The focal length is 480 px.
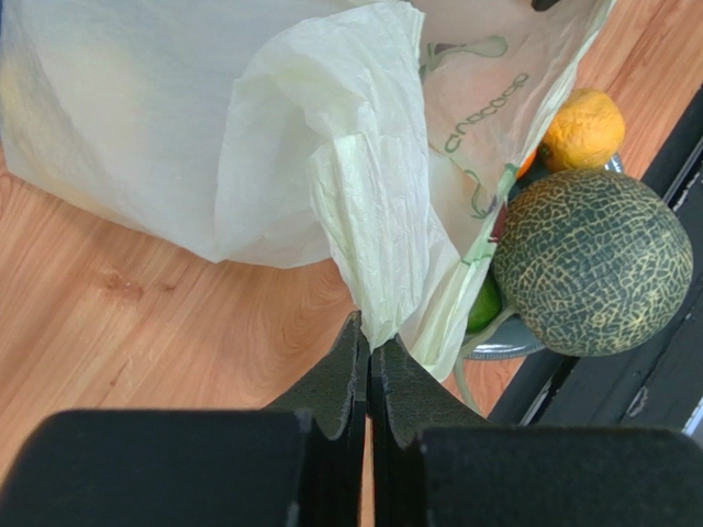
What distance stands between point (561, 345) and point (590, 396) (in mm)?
134

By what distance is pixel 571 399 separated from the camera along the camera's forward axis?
1.229 feet

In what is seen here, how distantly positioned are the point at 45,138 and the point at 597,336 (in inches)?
13.12

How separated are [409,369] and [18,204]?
33.1 centimetres

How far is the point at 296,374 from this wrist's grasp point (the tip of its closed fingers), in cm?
21.5

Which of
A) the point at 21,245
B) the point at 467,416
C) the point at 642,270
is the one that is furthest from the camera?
the point at 21,245

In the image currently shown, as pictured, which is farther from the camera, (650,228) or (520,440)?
(650,228)

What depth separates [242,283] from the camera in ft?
1.125

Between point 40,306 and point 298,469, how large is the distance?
361 mm

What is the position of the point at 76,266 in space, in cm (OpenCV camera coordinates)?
(-18.7, 0.2, 33.0)

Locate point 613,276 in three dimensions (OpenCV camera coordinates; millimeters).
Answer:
(140, 7, 245)

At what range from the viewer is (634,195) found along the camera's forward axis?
10.00 inches

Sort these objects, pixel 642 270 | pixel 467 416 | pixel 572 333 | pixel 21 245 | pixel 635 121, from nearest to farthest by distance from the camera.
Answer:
pixel 467 416
pixel 642 270
pixel 572 333
pixel 21 245
pixel 635 121

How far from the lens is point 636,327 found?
25.5 cm

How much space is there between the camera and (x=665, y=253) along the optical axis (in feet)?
0.797

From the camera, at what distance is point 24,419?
12.94 inches

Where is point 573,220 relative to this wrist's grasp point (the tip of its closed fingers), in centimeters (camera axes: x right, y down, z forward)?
(11.7, -4.4, 10.6)

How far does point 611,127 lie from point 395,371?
284 mm

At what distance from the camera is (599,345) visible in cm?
26.6

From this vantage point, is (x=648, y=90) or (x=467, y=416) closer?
(x=467, y=416)

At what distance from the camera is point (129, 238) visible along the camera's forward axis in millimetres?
334

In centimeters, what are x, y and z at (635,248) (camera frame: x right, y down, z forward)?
(15.0, -0.8, 24.2)

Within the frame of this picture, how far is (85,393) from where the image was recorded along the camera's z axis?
0.333m

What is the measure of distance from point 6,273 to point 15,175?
0.071 meters

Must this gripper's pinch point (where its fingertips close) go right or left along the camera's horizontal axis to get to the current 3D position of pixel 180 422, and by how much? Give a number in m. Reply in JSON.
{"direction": "left", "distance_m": 0.018}

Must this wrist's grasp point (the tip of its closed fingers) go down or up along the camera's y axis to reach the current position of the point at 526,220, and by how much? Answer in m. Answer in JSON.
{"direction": "up", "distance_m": 0.045}

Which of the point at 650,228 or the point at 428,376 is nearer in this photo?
the point at 428,376
